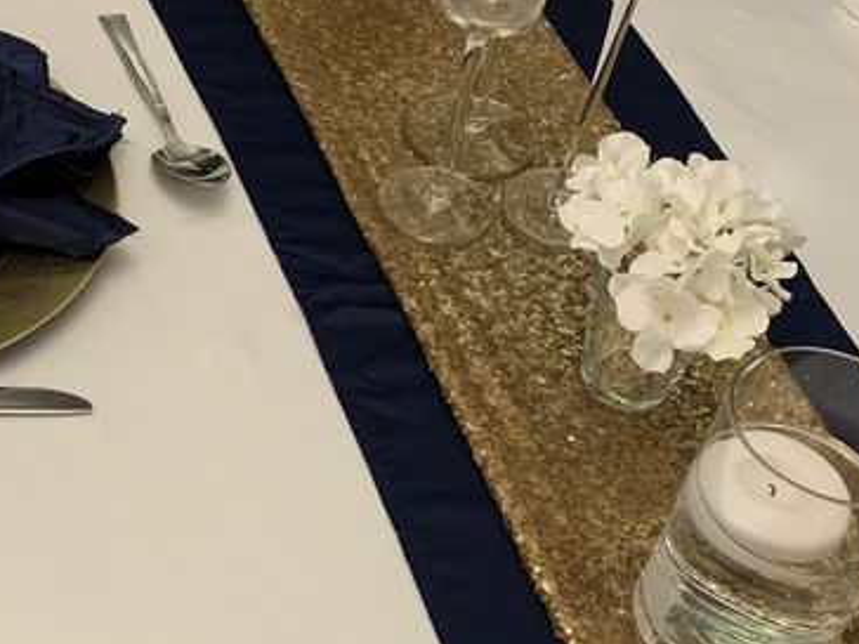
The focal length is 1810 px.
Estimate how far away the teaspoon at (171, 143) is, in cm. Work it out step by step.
Edges: (101, 16), (223, 186)
Physical size across the view ~ 12.3 cm
Size in pixels = sqrt((223 - 101)**2 + (186 - 16)**2) = 209 px
Depth = focal length * physical size / size in pixels = 1810 * 12.3 / 209 = 106.5 cm
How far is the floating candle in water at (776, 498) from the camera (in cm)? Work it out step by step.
Edges: (679, 499), (850, 499)
Physical size across the view ~ 7.9 cm
Size in pixels = 850 - 679 = 171 px
Depth = focal length * physical size / size in pixels = 1810 * 7.9 / 171 = 83.6 cm
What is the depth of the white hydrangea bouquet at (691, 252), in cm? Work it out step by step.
Edges: (639, 138), (640, 371)
Physical size across the view ~ 11.5 cm
Size in pixels = sqrt((640 - 639)**2 + (371 - 138)**2) = 233 px
Depth = focal length * physical size / size in pixels = 1810 * 11.5 / 233 = 89.3 cm
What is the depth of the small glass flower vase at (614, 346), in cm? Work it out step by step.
Edges: (595, 280), (685, 373)
Physical size across the view ~ 7.1 cm
Size in pixels = sqrt((685 - 595)**2 + (373 - 280)**2) = 129 px
Depth = focal length * physical size / size in pixels = 1810 * 7.1 / 129 = 99.6 cm
